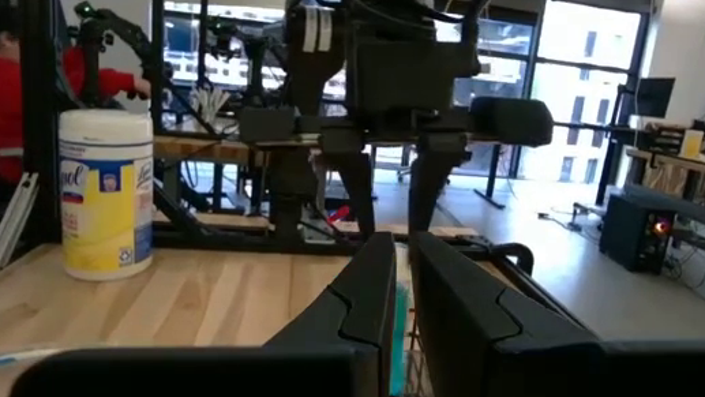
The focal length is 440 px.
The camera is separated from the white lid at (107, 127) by 547mm.
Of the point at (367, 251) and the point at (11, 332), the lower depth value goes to the point at (367, 251).
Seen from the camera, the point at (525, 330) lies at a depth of 61mm.
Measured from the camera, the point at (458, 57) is 254mm away.
